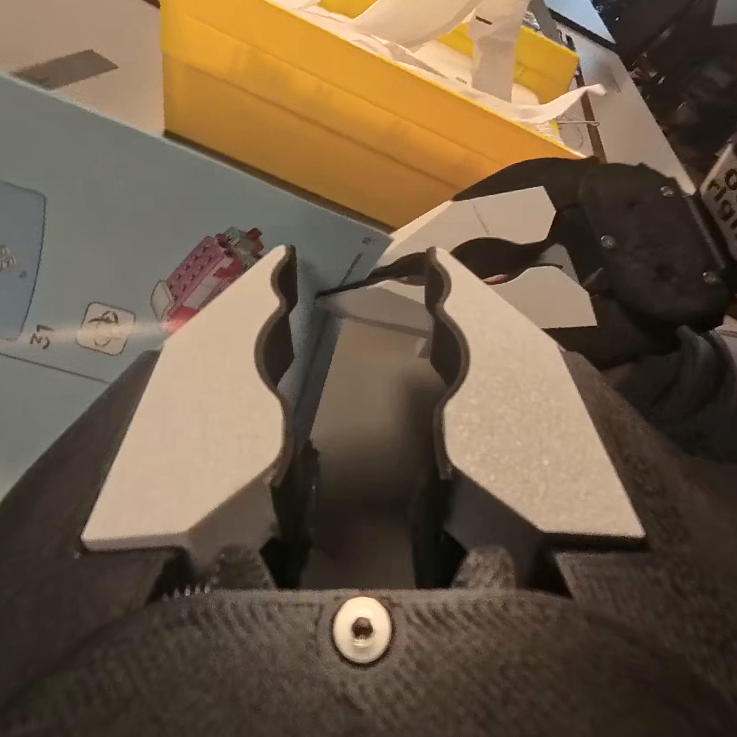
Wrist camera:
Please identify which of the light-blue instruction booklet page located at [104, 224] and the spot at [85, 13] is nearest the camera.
the light-blue instruction booklet page located at [104, 224]
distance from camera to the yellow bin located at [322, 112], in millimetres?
254mm
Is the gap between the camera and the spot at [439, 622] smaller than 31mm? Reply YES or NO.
NO
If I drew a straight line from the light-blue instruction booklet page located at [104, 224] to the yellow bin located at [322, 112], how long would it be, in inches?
6.3in
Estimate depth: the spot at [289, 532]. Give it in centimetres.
17.7cm
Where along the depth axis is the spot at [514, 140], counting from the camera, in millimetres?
248mm
